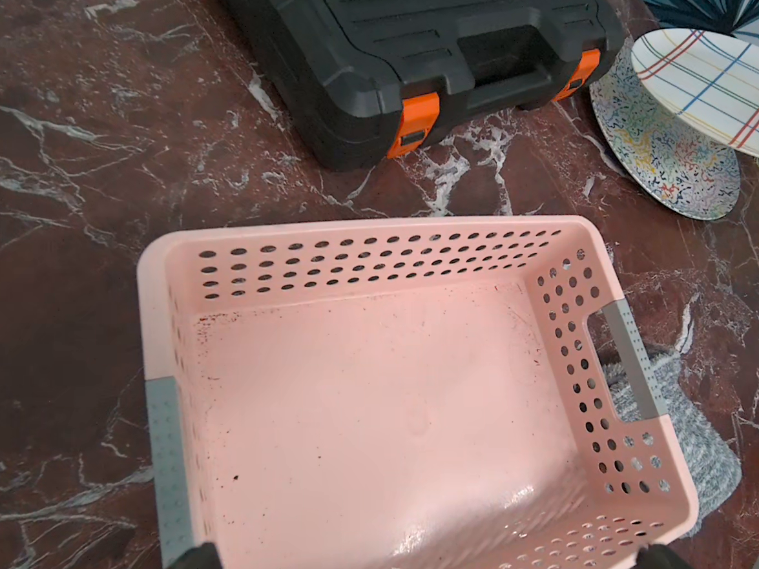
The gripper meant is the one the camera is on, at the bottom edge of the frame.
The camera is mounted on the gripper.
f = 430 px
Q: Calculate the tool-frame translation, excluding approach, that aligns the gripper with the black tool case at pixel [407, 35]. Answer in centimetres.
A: It's 1.3 centimetres left and 11.8 centimetres up.
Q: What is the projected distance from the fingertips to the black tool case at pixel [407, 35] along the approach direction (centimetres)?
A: Around 31.7 centimetres forward.
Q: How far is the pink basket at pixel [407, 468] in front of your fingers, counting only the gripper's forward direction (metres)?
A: I'd say 0.159 metres.
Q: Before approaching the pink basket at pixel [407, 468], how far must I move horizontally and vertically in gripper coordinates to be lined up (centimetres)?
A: Move the gripper 1.2 centimetres left and 13.2 centimetres down.
